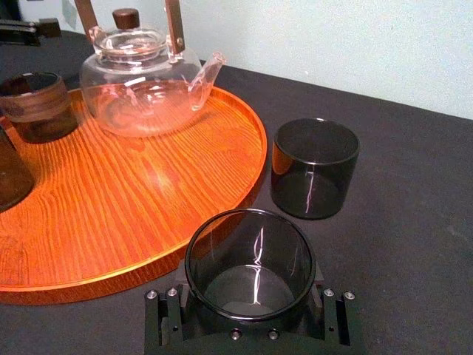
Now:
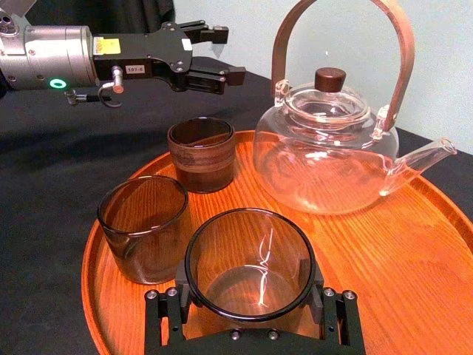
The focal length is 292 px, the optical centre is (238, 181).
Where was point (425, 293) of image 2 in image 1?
[220, 169]
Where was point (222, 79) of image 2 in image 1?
[33, 30]
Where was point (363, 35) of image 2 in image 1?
out of view
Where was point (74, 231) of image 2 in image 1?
out of view
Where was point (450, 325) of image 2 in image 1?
[232, 182]
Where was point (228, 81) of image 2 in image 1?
[44, 34]
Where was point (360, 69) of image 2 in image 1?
[193, 19]
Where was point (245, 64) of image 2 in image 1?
hidden
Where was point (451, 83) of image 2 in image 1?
[256, 20]
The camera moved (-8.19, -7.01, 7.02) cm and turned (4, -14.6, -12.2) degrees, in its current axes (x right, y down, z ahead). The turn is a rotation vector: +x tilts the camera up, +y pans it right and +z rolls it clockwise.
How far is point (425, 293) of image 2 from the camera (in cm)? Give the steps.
Same point in image 1: (220, 169)
Lens distortion: small
Corrected for the turn = (220, 169) rotated by (-4, 14.6, 12.2) degrees = (295, 194)
Shift in x = 295 - 425 = -130 px
Pixels from centre = 295 - 238 = 57 px
Depth = (focal length · move right - pixels from centre · move ahead) / shift = (292 · (-8.19) - 57 · 7.02) / (-130) = (-2391.48 - 400.14) / (-130) = -2791.62 / (-130) = 21.5 cm
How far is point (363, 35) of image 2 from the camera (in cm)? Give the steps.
Same point in image 1: out of view, so can't triangulate
Depth ≈ 43.3 cm
